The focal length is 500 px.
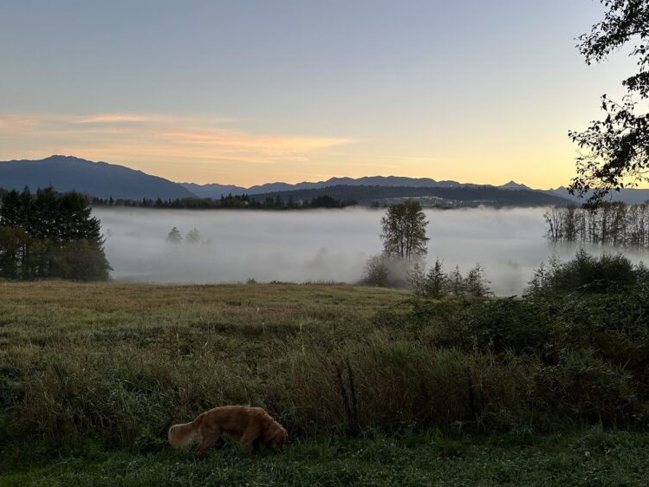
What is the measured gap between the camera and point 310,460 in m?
5.96

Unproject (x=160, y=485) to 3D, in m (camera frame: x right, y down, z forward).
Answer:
(-1.61, 2.39, 5.19)

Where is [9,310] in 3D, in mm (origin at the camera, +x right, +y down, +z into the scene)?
(-12516, 2650, 20977)

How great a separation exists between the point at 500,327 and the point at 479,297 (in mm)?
2778

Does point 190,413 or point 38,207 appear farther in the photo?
point 38,207

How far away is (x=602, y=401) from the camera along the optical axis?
719 cm

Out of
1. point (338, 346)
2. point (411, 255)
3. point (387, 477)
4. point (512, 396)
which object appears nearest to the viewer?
point (387, 477)

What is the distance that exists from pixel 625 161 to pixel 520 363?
550 centimetres

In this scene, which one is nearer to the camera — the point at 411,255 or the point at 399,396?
the point at 399,396

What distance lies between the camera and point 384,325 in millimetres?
12615

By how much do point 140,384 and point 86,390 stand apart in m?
0.83

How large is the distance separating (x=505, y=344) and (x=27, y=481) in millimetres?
7635

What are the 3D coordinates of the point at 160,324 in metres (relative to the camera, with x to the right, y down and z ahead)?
(-5.26, 2.61, 16.77)

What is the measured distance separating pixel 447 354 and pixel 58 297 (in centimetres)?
2612

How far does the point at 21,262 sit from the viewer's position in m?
72.2

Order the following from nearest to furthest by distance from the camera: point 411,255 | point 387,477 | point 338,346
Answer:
point 387,477
point 338,346
point 411,255

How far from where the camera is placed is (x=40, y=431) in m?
7.14

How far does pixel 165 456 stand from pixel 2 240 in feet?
251

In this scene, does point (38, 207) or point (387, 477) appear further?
point (38, 207)

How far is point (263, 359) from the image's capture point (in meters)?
10.8

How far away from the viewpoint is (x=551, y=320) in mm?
9923

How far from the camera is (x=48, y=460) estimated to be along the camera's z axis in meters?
6.48

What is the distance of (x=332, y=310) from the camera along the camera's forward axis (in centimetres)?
2305
